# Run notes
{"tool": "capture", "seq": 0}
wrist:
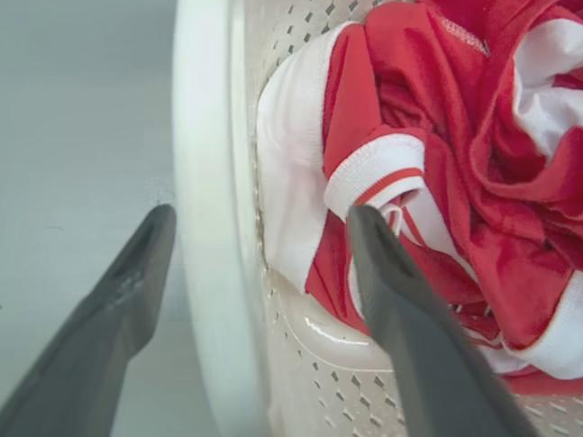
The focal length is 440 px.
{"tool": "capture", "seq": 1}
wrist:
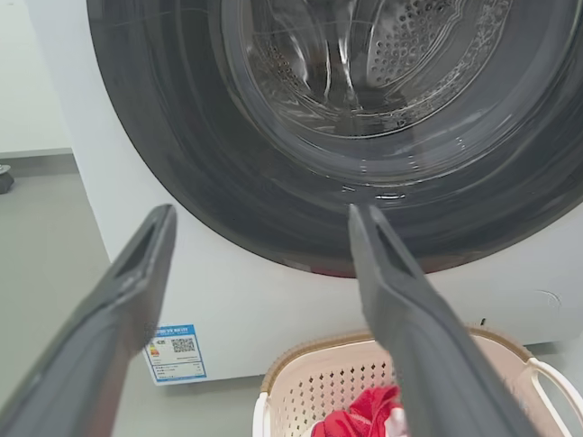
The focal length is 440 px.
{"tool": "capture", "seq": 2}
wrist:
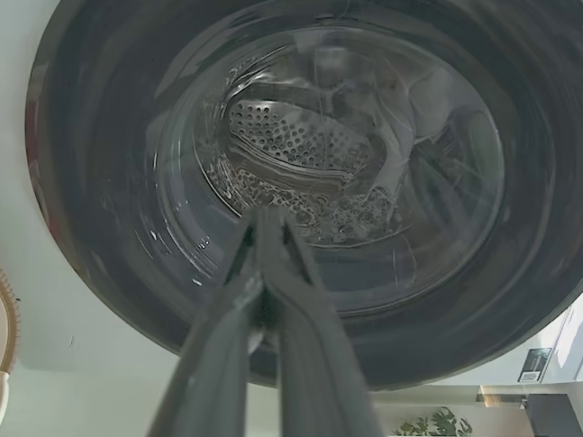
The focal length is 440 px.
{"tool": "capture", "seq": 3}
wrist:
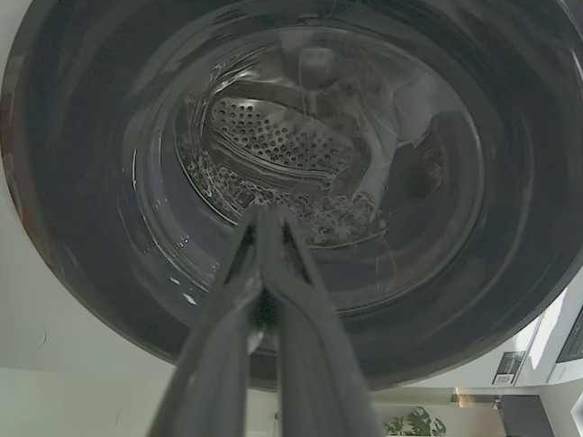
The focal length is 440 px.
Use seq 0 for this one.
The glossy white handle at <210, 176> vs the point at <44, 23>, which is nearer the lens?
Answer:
glossy white handle at <210, 176>
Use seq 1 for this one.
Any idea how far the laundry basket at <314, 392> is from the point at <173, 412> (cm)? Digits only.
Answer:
21.8
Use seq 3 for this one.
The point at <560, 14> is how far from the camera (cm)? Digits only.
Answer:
26.6
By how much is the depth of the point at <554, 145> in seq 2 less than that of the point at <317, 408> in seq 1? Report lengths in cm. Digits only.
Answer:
21.8
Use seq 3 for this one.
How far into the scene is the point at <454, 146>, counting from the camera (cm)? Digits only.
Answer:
34.7
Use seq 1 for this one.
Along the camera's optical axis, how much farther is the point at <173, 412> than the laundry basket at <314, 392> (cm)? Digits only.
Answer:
8.3
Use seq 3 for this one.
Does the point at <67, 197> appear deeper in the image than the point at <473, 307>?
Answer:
Nope
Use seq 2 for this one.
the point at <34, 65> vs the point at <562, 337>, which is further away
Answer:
point at <562, 337>
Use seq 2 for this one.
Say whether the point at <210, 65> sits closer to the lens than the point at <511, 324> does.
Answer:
Yep
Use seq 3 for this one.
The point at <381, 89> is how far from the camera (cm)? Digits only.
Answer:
33.9
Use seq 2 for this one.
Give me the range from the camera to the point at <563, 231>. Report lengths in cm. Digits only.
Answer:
34.8
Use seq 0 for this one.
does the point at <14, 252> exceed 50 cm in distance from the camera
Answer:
Nope
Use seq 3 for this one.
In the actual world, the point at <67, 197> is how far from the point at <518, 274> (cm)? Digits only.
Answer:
38.2
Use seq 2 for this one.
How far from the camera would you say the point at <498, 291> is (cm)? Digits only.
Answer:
40.2
